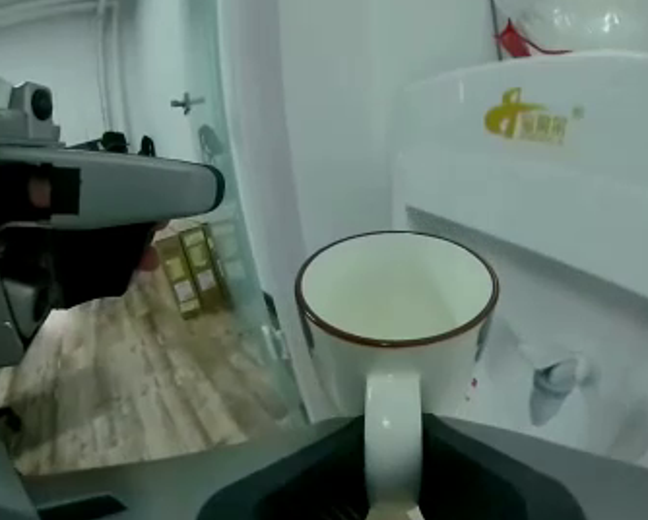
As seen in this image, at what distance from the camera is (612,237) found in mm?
92

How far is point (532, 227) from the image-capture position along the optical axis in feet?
0.443

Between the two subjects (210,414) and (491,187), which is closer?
(491,187)

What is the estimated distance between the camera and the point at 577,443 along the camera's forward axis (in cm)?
14.7

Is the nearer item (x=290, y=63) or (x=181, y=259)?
(x=290, y=63)

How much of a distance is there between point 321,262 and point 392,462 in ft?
0.270

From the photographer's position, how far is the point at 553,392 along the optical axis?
16.3cm

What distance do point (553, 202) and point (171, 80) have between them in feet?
6.998

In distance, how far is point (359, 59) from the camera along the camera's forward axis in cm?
52.0

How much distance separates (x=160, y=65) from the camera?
70.78 inches

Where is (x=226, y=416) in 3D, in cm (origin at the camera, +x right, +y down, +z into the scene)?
(-35.7, 52.9, 95.6)

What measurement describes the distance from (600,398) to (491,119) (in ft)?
0.642

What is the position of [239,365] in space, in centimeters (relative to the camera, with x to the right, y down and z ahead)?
(-35.5, 42.5, 118.0)

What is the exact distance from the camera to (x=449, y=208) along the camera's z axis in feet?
0.661

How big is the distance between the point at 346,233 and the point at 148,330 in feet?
4.607

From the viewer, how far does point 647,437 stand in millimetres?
89

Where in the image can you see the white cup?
(398,305)

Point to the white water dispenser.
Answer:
[625,187]

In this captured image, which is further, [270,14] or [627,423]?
[270,14]
